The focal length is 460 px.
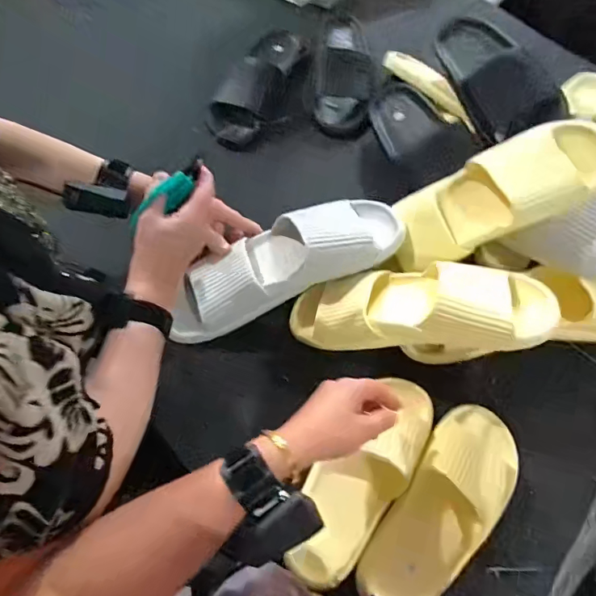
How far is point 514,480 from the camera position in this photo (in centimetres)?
53.1

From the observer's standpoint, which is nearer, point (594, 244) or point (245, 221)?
point (594, 244)

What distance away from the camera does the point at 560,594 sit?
0.45 m

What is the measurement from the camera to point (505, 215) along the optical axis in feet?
1.85

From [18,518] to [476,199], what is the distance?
0.56 m

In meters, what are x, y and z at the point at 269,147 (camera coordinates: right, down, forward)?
(-0.048, -0.250, 0.770)

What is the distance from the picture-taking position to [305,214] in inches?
24.09

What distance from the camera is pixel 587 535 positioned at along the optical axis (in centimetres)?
44.3

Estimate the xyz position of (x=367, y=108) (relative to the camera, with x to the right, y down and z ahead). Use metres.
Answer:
(0.115, -0.313, 0.767)

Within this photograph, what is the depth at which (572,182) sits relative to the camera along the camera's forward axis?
0.53m

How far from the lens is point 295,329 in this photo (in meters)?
0.62

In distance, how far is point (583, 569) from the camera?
1.440 ft

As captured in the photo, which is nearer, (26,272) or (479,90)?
(26,272)

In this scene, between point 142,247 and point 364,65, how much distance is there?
1.828 feet

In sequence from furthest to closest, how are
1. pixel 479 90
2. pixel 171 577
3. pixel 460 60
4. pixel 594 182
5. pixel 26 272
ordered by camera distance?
pixel 460 60
pixel 479 90
pixel 594 182
pixel 26 272
pixel 171 577

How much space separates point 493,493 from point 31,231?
21.89 inches

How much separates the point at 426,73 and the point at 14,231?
685 mm

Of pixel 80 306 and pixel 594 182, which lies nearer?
pixel 80 306

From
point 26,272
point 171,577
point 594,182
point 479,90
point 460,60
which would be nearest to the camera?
point 171,577

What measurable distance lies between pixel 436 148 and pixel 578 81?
32.0 centimetres

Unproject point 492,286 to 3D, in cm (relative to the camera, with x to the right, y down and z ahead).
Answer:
(21.3, -1.3, 50.9)

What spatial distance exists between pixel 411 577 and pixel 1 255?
0.52 m

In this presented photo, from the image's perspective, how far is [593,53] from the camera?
3.432ft
